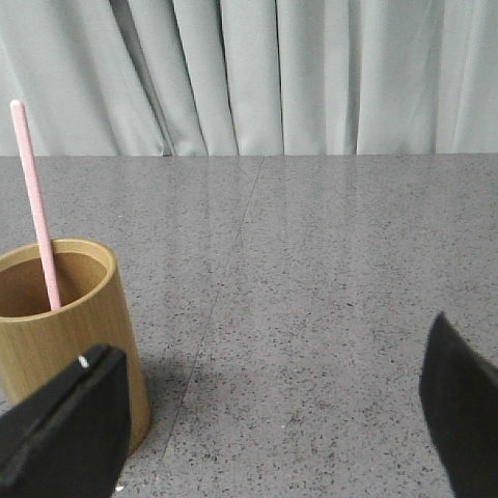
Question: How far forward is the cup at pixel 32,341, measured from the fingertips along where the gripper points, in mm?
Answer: Looks like 131 millimetres.

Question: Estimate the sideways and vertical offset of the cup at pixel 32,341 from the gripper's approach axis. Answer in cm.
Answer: Move the gripper 12.2 centimetres left and 7.3 centimetres down.

